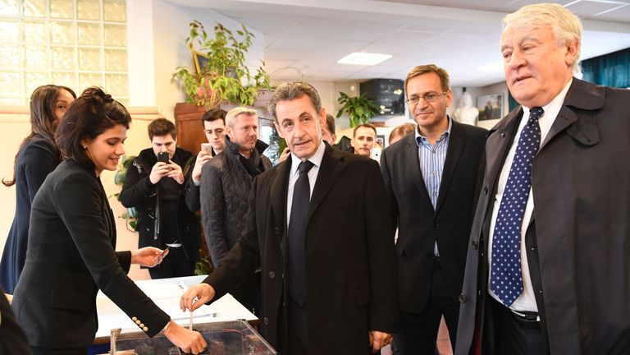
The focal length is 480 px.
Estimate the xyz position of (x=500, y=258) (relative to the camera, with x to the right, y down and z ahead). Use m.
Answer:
(0.60, 0.26, 1.54)

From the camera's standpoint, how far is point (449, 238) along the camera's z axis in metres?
2.11

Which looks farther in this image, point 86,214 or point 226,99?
point 226,99

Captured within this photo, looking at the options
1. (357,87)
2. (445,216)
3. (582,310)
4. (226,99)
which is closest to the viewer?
(582,310)

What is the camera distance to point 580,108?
138cm

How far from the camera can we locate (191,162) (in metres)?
3.61

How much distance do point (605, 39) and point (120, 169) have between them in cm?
727

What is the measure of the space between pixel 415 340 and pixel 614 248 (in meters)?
1.13

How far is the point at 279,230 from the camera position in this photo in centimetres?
176

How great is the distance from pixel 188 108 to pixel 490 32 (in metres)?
4.42

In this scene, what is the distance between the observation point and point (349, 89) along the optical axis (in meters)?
11.0

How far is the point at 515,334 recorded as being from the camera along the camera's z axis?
1579mm

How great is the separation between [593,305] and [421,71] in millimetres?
1351

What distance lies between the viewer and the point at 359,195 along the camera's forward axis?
1729mm

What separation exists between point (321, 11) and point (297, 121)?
4.08 m

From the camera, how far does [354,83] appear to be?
10.9 metres

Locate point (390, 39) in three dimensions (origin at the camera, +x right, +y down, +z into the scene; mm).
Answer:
(1138, -2074, 7152)

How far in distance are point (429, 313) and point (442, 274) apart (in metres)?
0.20

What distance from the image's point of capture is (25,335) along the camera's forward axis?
85cm

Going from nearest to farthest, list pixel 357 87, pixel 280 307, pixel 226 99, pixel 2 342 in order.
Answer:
pixel 2 342
pixel 280 307
pixel 226 99
pixel 357 87

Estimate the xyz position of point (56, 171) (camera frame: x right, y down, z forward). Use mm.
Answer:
(-827, -20, 1523)

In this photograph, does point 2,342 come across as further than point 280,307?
No

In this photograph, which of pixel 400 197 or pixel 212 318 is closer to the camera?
pixel 212 318
